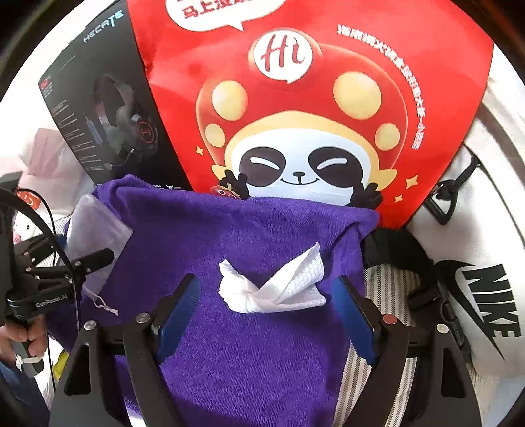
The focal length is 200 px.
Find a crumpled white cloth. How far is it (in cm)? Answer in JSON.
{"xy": [272, 289], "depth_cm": 14.4}
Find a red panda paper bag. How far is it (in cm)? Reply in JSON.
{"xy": [312, 99], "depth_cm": 9.9}
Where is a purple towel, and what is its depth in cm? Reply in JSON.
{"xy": [246, 361], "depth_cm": 13.4}
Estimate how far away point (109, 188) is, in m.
0.20
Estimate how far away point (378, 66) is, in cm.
7.0
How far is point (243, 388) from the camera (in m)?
0.12
